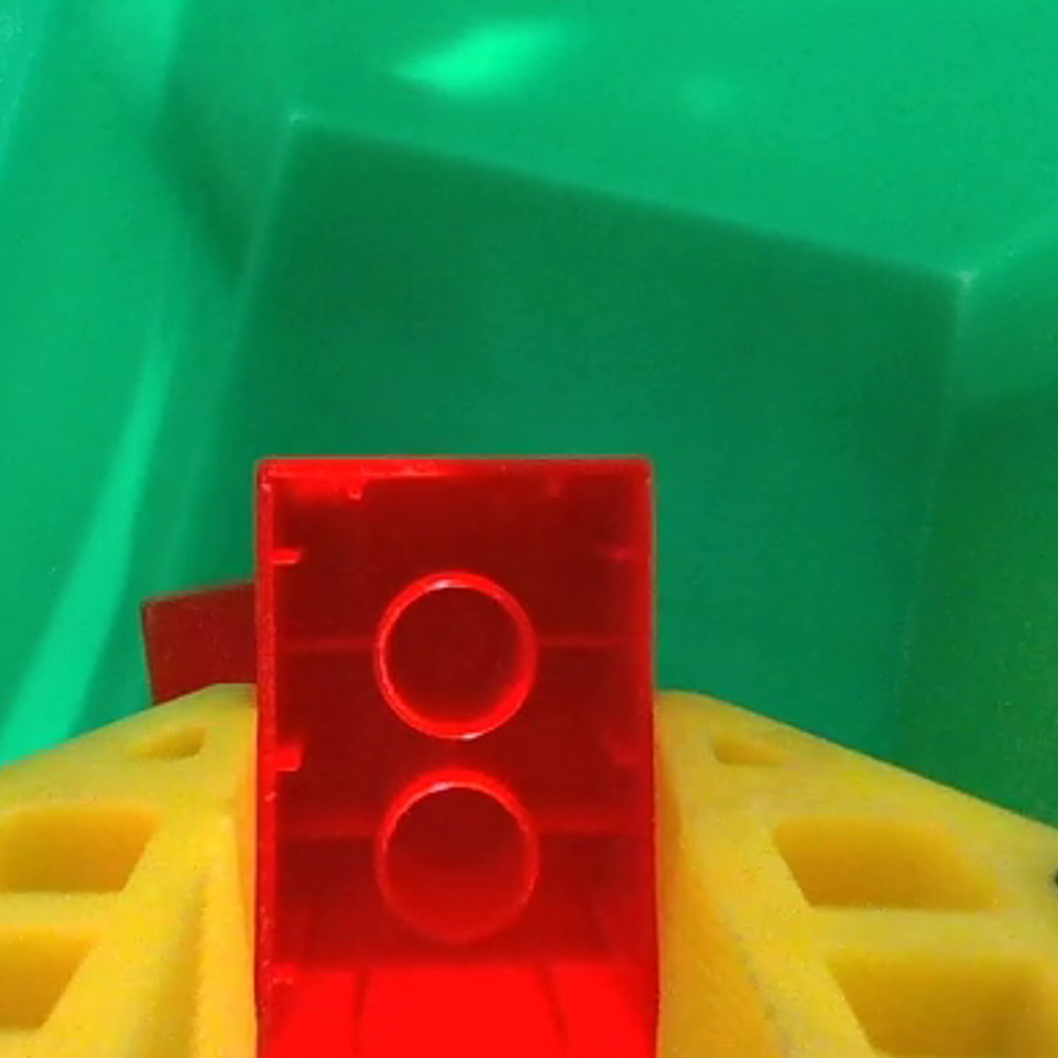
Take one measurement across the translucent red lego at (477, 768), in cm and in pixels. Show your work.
Real span ~ 3.0 cm
Edges: (261, 768), (652, 768)
Apparent span = 652 - 261 = 391 px
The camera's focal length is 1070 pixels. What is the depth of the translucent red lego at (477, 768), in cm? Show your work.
Depth = focal length * real span / apparent span = 1070 * 3.0 / 391 = 8.2 cm
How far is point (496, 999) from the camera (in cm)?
8.1
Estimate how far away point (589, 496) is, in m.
0.088
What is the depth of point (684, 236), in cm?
15.2
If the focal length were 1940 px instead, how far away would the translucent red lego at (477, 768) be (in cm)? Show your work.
Depth = focal length * real span / apparent span = 1940 * 3.0 / 391 = 14.9 cm
